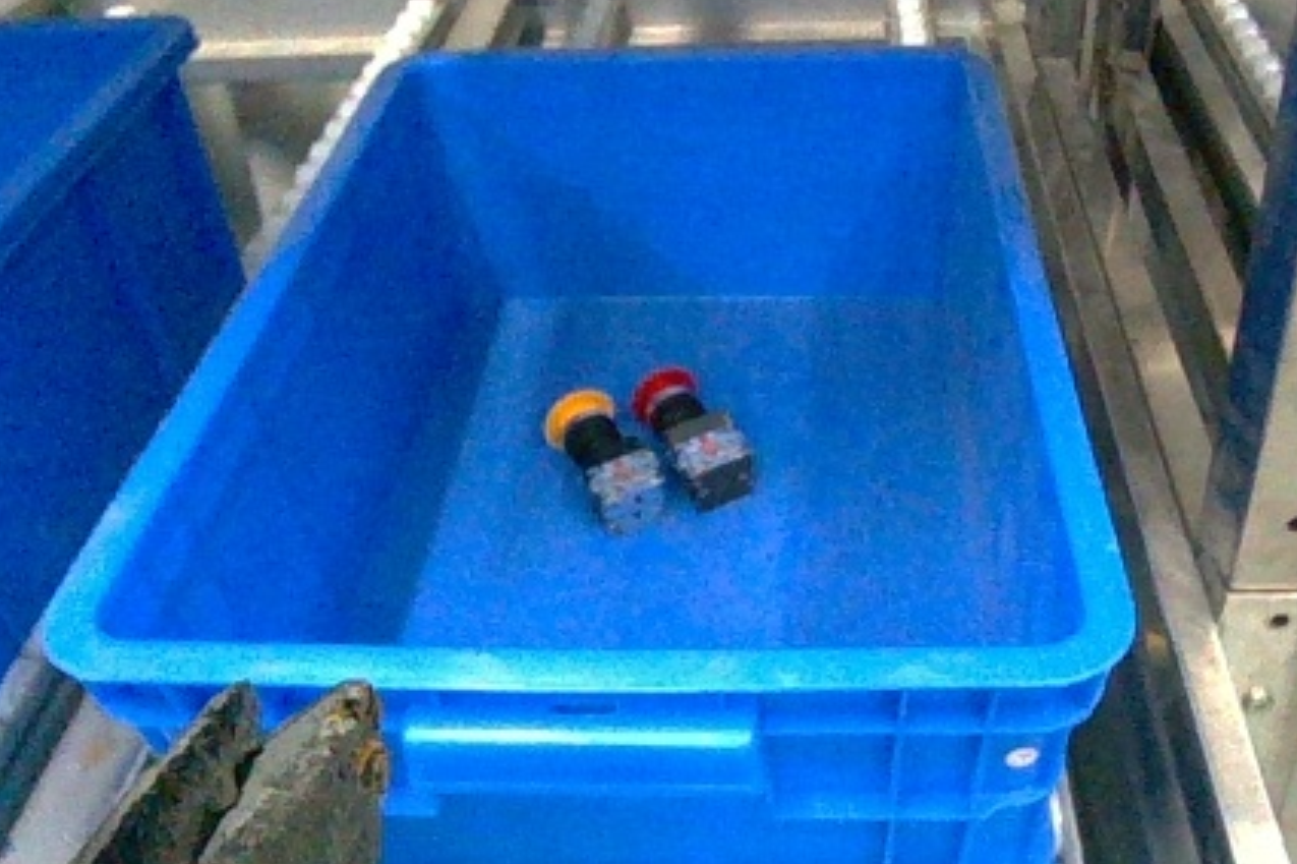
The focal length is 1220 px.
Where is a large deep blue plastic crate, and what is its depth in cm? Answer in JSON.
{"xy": [810, 691], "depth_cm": 34.8}
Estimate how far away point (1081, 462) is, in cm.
40.8
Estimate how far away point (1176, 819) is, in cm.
49.0
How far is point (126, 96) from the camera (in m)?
0.629
